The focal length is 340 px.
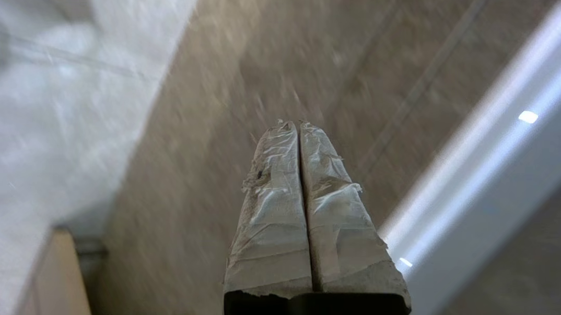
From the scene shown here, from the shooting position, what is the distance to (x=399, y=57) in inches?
14.91

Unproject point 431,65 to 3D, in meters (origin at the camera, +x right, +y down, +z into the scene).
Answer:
(0.157, -0.096, 0.356)

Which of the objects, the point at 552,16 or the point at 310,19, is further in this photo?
the point at 310,19

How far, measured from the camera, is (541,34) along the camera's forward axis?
0.319 metres

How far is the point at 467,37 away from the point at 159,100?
2.142 feet

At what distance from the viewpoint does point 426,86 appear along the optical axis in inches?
14.06

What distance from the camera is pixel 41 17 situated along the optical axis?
584 millimetres

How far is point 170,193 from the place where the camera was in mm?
716

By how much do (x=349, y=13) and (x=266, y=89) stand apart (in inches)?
6.59

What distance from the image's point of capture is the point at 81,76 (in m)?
0.686

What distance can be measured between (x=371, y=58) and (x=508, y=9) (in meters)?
0.137

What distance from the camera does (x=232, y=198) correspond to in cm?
56.4

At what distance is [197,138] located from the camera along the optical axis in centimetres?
66.3

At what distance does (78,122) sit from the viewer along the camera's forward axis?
73.8 cm

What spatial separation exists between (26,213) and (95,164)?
199 mm

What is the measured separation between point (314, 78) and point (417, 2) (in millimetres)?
151

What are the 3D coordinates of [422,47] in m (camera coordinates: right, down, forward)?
(0.151, -0.118, 0.363)

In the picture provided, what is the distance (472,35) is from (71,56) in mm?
689

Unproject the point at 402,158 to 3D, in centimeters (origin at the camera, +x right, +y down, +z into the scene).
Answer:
(13.1, 0.1, 36.8)

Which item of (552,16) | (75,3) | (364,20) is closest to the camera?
(552,16)

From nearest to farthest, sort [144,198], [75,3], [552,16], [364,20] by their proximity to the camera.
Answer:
[552,16] < [364,20] < [75,3] < [144,198]

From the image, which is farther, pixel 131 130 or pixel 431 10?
pixel 131 130

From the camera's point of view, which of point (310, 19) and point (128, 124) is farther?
point (128, 124)
